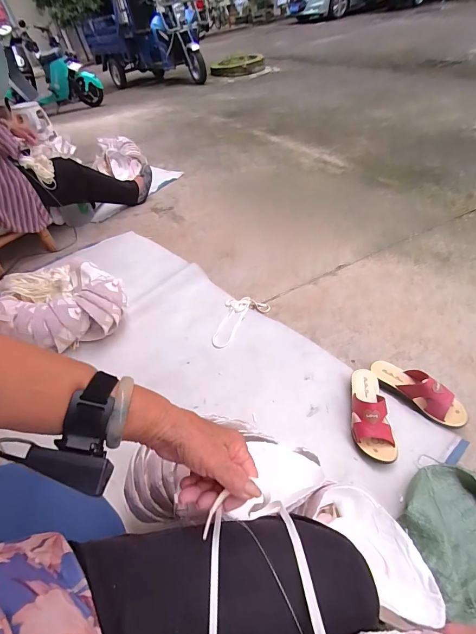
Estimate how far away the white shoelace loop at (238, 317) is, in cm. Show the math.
Opposite edges: (213, 346), (266, 303)
Physical size ≈ 22.8 cm
Size in pixels = √((266 − 213)² + (346 − 303)²) = 68 px
Focal length ≈ 330 px
Distance = focal length × physical size / size in pixels = 330 × 22.8 / 68 = 110.6 cm
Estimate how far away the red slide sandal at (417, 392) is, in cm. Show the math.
Opposite edges: (376, 361), (464, 426)
Physical size ≈ 26.5 cm
Size in pixels = √((464 − 376)² + (426 − 361)²) = 109 px
Distance = focal length × physical size / size in pixels = 330 × 26.5 / 109 = 80.2 cm
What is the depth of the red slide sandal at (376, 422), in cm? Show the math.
Opposite edges: (359, 369), (383, 463)
Physical size ≈ 22.5 cm
Size in pixels = √((383 − 359)² + (463 − 369)²) = 97 px
Distance = focal length × physical size / size in pixels = 330 × 22.5 / 97 = 76.5 cm
